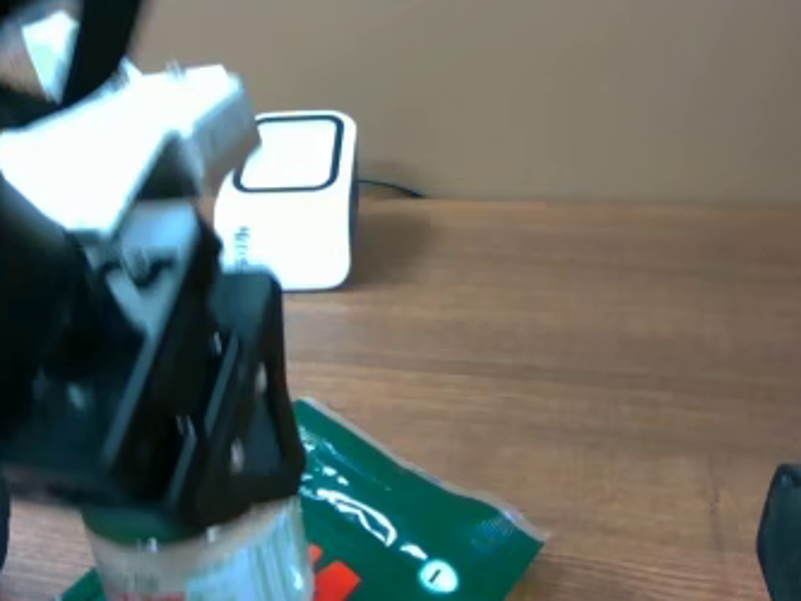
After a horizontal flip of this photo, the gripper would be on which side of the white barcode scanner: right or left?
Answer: left
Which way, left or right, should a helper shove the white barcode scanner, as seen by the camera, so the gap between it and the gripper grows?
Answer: left
